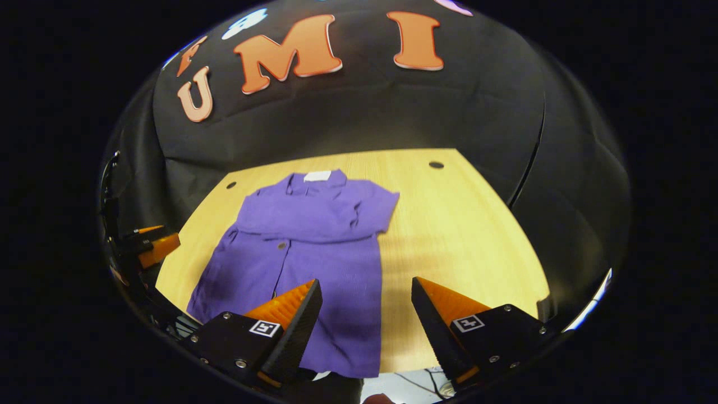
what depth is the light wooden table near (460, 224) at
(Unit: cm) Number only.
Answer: 35.8
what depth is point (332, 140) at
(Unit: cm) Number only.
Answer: 63.9
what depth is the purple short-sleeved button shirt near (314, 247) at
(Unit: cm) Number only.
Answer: 34.6
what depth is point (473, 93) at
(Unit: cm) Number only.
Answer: 40.5
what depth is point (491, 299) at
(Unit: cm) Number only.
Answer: 20.8
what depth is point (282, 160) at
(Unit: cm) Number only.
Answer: 71.3
